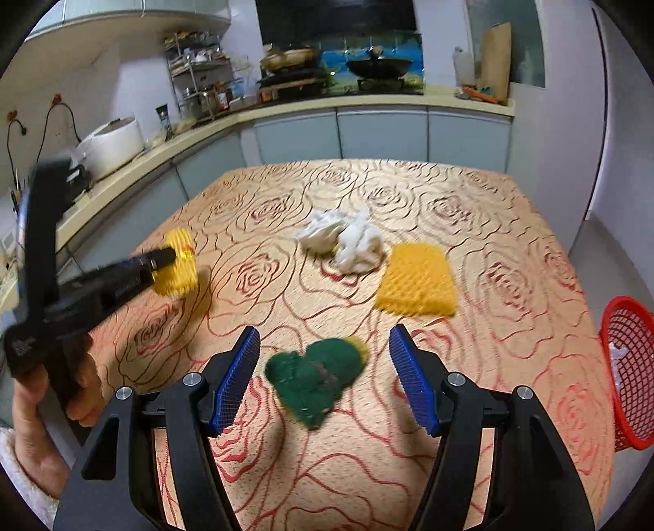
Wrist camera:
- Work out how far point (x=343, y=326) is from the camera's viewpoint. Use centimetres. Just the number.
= 19.8
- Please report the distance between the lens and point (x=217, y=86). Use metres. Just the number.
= 1.051
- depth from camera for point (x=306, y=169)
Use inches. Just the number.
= 18.6
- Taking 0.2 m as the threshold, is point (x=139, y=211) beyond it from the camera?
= Yes.
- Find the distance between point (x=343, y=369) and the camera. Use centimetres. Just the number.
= 14.7
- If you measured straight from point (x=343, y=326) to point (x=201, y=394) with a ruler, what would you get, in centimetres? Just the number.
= 14.0
